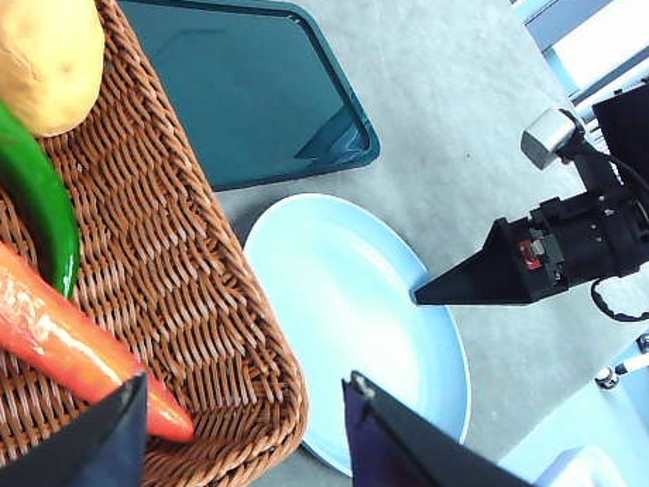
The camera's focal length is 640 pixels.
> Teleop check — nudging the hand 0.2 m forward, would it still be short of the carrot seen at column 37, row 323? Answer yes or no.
No.
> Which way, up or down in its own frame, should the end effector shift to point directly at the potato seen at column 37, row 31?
up
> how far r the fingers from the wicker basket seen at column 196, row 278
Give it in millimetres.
199
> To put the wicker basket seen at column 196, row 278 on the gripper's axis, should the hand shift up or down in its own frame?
down
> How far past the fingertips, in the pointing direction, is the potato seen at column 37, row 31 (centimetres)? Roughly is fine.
20
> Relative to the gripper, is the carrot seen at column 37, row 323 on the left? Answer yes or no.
Yes.
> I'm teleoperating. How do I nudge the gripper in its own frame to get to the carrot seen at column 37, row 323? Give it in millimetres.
86 to the left, 44 down, 124 forward
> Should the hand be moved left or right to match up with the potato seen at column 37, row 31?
left
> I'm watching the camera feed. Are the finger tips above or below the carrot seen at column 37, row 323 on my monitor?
Below.
